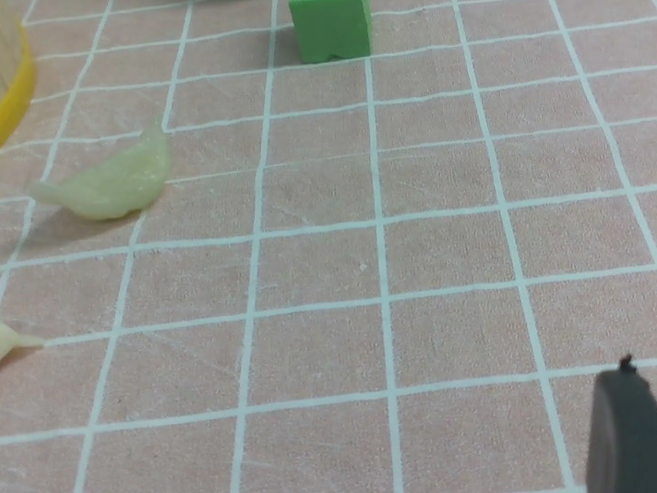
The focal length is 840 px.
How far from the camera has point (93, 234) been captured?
1.135ft

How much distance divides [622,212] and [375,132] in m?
0.113

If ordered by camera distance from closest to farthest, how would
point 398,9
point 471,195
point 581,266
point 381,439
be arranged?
1. point 381,439
2. point 581,266
3. point 471,195
4. point 398,9

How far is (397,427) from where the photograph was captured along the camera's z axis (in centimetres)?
25.8

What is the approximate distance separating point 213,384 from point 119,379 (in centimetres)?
3.4

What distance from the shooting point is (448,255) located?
305 millimetres

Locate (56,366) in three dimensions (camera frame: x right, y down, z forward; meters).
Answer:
(-0.094, 0.041, 0.300)

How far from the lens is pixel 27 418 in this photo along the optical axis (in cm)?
28.5

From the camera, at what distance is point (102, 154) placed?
15.06 inches

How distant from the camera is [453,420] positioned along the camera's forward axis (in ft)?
0.840

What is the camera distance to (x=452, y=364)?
0.271 metres

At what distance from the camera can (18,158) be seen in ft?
1.280

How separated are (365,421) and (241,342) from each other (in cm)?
5.6

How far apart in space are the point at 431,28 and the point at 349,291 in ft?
0.578

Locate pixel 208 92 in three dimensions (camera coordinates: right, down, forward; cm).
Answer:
(-5.8, -7.4, 40.5)

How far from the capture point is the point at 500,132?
1.149ft

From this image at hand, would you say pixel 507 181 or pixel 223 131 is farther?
pixel 223 131

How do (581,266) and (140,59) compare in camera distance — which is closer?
(581,266)

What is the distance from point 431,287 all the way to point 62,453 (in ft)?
0.434

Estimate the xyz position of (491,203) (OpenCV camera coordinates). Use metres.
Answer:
(0.063, -0.017, 0.321)

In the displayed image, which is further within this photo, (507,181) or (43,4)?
(43,4)

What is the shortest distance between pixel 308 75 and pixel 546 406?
21.3 centimetres

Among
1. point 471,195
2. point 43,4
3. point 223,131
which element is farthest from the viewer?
point 43,4
